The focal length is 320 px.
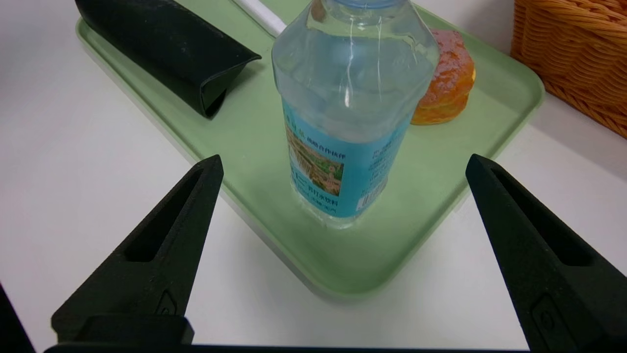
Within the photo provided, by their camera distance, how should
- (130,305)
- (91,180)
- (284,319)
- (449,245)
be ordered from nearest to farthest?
(130,305) < (284,319) < (449,245) < (91,180)

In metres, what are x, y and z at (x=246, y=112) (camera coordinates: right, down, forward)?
(-0.059, -0.057, 0.270)

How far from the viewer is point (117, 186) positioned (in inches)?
9.43

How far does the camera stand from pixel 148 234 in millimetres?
81

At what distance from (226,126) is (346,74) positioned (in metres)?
0.175

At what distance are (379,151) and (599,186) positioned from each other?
21.6 centimetres

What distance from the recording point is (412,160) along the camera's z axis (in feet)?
0.815

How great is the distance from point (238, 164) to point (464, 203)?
17.2cm

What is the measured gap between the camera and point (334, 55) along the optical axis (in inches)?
4.31

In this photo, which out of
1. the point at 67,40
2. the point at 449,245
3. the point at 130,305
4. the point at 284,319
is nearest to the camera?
the point at 130,305

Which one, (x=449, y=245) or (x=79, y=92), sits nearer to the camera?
(x=449, y=245)

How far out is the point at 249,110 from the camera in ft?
0.891

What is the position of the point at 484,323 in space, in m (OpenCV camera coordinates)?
(0.105, 0.090, 0.196)

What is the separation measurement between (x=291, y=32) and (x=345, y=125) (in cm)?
4.1

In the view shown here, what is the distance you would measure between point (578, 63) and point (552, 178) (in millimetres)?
90

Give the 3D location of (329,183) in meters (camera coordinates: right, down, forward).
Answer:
(0.007, 0.003, 0.163)

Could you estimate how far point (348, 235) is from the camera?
8.70 inches

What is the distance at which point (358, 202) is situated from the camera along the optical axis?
0.185 m

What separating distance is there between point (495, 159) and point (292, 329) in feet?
0.656

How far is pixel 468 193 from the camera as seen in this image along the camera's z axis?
0.779 ft

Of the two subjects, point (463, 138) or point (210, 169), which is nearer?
point (210, 169)

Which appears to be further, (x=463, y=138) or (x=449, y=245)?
(x=463, y=138)

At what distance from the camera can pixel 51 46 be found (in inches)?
12.24
